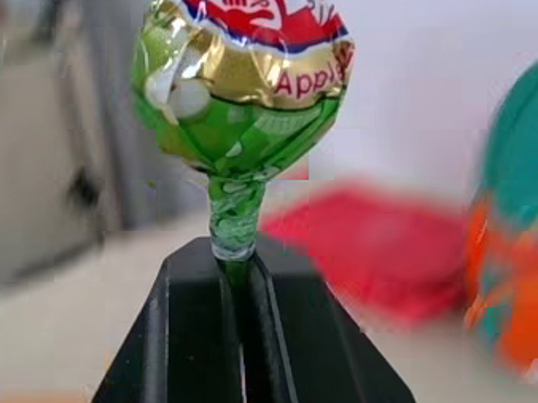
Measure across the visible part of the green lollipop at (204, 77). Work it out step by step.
True size ≈ 2.6 cm
Edge pixels: (139, 35), (311, 147)
Size in pixels = √((311 − 139)² + (147 − 35)²) = 205 px
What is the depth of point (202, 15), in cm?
7.5
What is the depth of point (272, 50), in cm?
7.3
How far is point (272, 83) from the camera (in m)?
0.073
